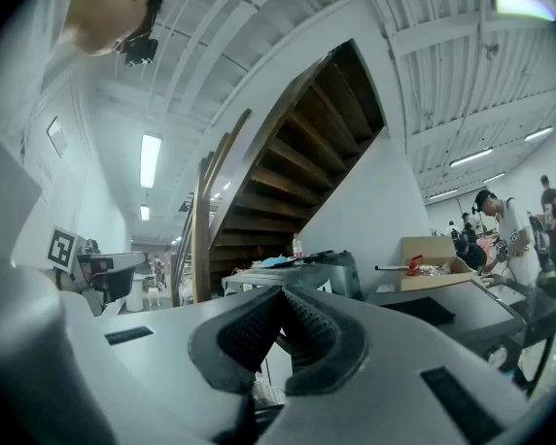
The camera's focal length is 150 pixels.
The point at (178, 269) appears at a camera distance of 237cm.
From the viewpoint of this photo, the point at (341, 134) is 127cm away.
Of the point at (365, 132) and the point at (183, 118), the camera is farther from the point at (365, 132).
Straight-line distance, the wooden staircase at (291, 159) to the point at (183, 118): 105cm.
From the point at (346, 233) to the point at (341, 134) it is 116cm.
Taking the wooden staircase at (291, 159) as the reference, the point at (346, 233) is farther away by 57cm.
